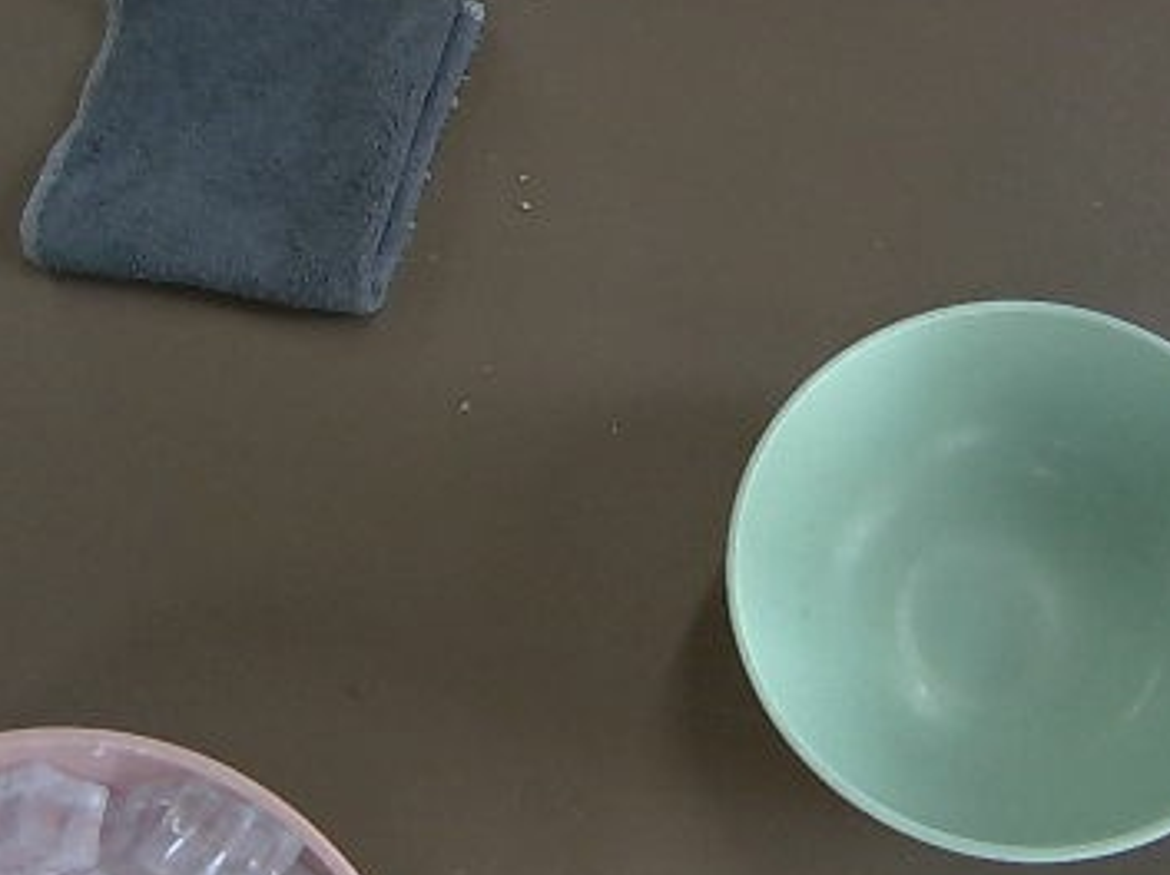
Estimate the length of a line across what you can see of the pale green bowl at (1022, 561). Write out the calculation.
Actual size ≈ 13.2 cm
Opposite edges: (1025, 303), (1025, 860)
Size in pixels = 860 − 303 = 557 px
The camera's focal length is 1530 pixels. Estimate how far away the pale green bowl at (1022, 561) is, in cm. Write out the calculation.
Distance from the camera = focal length × actual size / size in pixels = 1530 × 13.2 / 557 = 36.3 cm
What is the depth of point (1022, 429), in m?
0.397
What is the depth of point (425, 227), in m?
0.481
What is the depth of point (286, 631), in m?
0.439
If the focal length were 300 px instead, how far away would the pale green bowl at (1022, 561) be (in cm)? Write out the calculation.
Distance from the camera = focal length × actual size / size in pixels = 300 × 13.2 / 557 = 7.1 cm
